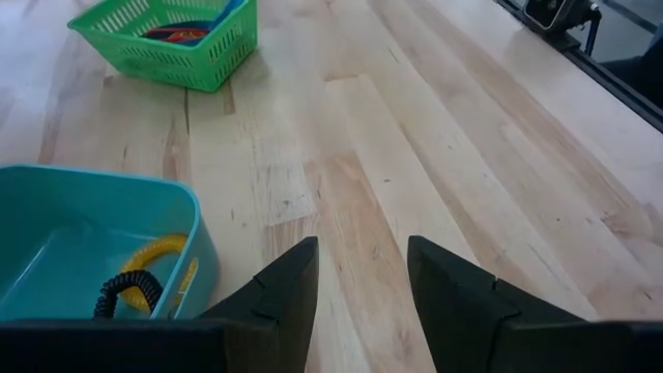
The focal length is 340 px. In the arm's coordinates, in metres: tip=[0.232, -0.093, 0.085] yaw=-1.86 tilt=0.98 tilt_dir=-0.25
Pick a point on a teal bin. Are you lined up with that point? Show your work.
Teal bin: at (94, 238)
Going straight down, the gripper lands at: (363, 327)
Gap right in the picture ~ -0.184 m
Gap up in the picture ~ 0.061 m
Picture right, in the arm's axes = (cos(yaw), sin(yaw)) = (cos(-1.86), sin(-1.86)) = (-0.285, -0.958)
Picture up, in the arm's axes = (-sin(yaw), cos(yaw)) = (0.958, -0.285)
Move = gap right * picture right + gap up * picture up = -0.184 * (-0.285, -0.958) + 0.061 * (0.958, -0.285) = (0.111, 0.159) m
Target = tip + move = (0.232, -0.093) + (0.111, 0.159) = (0.343, 0.066) m
Length of the move = sqrt(0.111**2 + 0.159**2) = 0.194 m
Lined up (within 0.02 m)? 0.194 >= 0.02, so no
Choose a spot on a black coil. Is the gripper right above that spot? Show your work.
Black coil: at (143, 279)
Going straight down, the gripper lands at: (363, 327)
Gap right in the picture ~ -0.123 m
Gap up in the picture ~ 0.022 m
Picture right, in the arm's axes = (cos(yaw), sin(yaw)) = (cos(-1.86), sin(-1.86)) = (-0.285, -0.958)
Picture up, in the arm's axes = (-sin(yaw), cos(yaw)) = (0.958, -0.285)
Move = gap right * picture right + gap up * picture up = -0.123 * (-0.285, -0.958) + 0.022 * (0.958, -0.285) = (0.056, 0.112) m
Target = tip + move = (0.232, -0.093) + (0.056, 0.112) = (0.288, 0.019) m
Length of the move = sqrt(0.056**2 + 0.112**2) = 0.125 m
Lined up (within 0.02 m)? 0.125 >= 0.02, so no
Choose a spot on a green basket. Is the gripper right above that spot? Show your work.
Green basket: at (164, 47)
Going straight down, the gripper lands at: (363, 327)
Gap right in the picture ~ -0.158 m
Gap up in the picture ~ 0.217 m
Picture right, in the arm's axes = (cos(yaw), sin(yaw)) = (cos(-1.86), sin(-1.86)) = (-0.285, -0.958)
Picture up, in the arm's axes = (-sin(yaw), cos(yaw)) = (0.958, -0.285)
Move = gap right * picture right + gap up * picture up = -0.158 * (-0.285, -0.958) + 0.217 * (0.958, -0.285) = (0.253, 0.090) m
Target = tip + move = (0.232, -0.093) + (0.253, 0.090) = (0.485, -0.003) m
Length of the move = sqrt(0.253**2 + 0.090**2) = 0.269 m
Lined up (within 0.02 m)? 0.269 >= 0.02, so no
